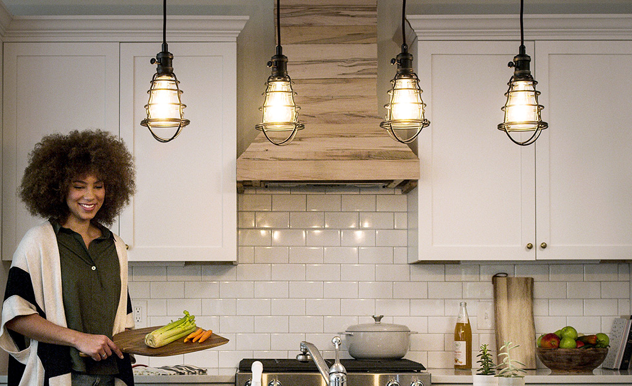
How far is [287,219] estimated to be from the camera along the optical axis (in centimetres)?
396

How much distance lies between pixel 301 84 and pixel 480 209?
1.12 m

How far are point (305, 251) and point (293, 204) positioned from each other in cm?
27

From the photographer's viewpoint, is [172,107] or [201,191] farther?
[201,191]

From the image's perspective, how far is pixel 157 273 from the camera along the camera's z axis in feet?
12.8

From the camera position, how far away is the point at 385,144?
348cm

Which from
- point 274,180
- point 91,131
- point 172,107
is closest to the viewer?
point 172,107

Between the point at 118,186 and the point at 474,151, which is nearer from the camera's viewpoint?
the point at 118,186

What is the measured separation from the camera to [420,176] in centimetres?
363

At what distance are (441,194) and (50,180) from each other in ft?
6.24

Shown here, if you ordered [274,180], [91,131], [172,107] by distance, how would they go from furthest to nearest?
[274,180] > [91,131] > [172,107]

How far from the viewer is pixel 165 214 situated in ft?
11.8

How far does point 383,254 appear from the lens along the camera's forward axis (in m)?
3.97

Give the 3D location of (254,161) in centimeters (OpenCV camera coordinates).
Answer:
(-30, -15, 346)

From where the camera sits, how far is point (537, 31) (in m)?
3.68

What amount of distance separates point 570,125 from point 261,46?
1.74 metres

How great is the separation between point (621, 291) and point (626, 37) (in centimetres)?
140

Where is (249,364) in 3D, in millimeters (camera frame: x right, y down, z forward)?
(-336, 862, 3553)

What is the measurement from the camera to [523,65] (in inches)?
86.3

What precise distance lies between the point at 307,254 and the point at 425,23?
1.40 meters

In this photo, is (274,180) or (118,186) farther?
(274,180)

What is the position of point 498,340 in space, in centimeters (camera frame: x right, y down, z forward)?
(100, 81, 387)

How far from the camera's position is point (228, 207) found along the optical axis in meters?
3.60
